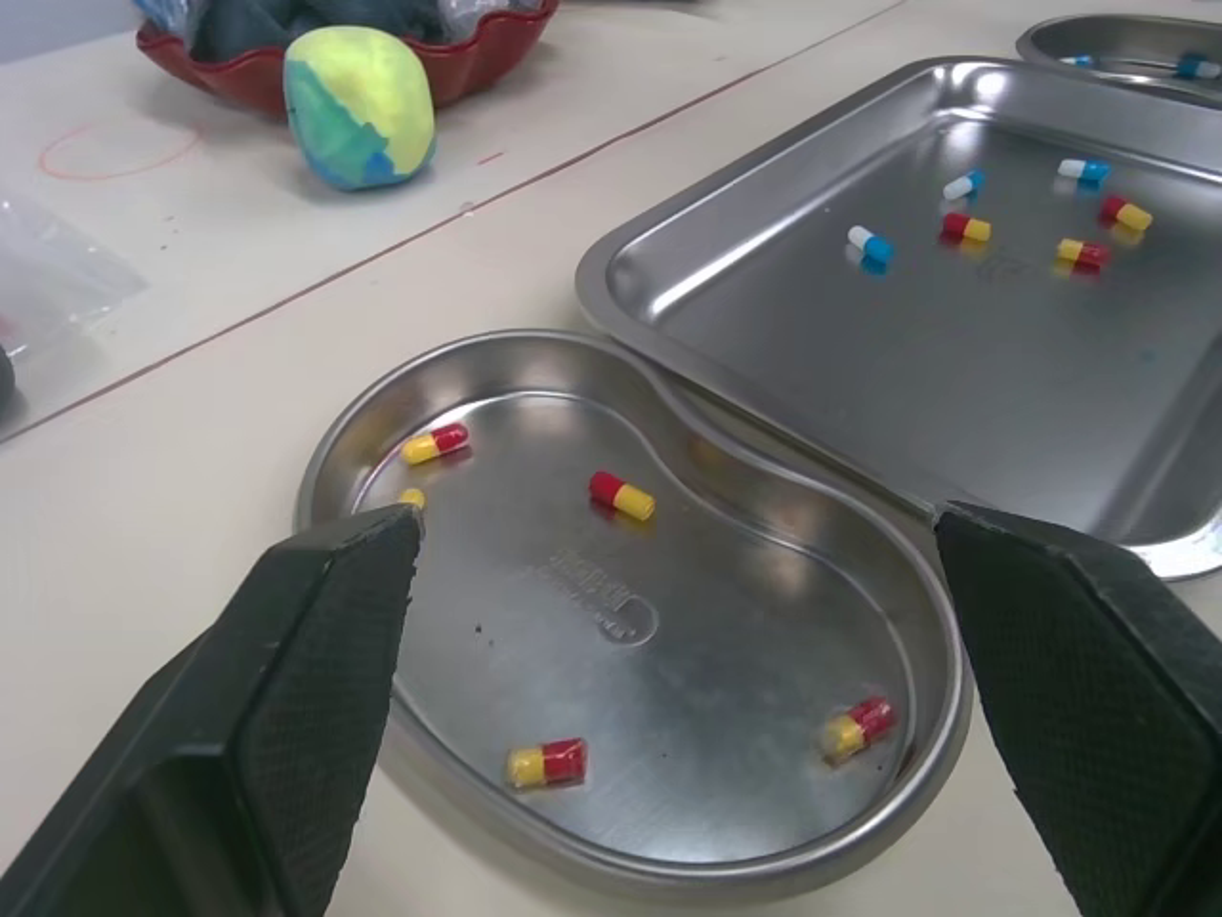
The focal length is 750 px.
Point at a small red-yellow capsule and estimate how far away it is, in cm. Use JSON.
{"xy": [617, 495], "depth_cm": 21.1}
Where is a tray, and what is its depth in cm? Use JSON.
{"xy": [694, 639], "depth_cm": 18.4}
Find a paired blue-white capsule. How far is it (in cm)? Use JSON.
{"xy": [871, 247], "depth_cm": 29.8}
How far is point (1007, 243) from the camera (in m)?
0.304
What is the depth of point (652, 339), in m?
0.235
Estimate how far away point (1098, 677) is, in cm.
6.8
